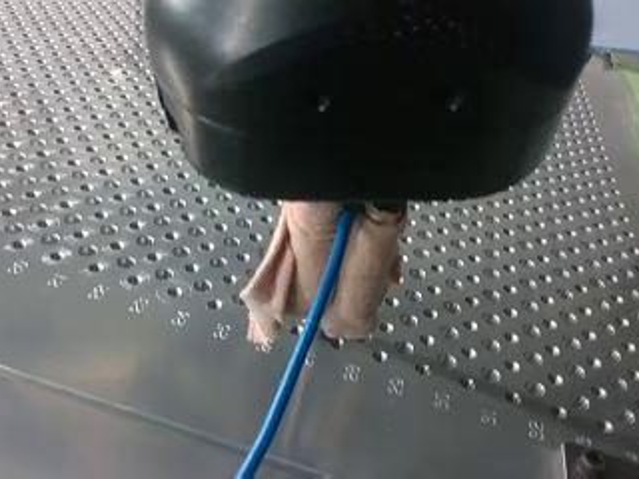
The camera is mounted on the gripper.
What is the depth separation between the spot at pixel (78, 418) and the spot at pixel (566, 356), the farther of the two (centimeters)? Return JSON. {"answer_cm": 7.9}
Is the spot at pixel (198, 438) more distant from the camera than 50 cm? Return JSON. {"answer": false}
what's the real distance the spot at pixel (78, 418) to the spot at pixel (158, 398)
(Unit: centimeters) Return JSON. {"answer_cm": 2.9}
